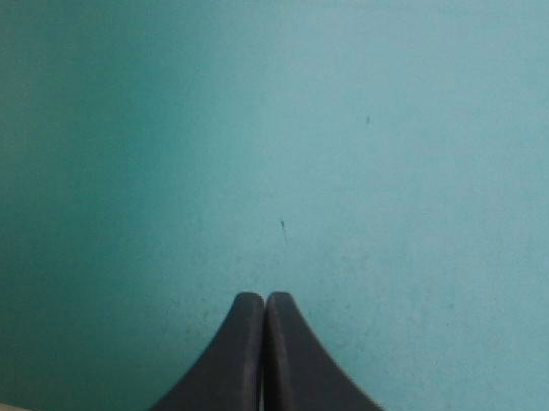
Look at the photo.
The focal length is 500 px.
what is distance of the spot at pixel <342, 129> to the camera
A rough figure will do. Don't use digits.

thirty-three centimetres

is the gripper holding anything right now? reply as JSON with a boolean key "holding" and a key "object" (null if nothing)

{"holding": false, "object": null}

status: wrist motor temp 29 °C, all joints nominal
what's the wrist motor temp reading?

The wrist motor temp is 29 °C.

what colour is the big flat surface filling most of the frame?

It's teal, a blue-green shade.

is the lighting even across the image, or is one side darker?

It's uneven, with the left side darker than the right.

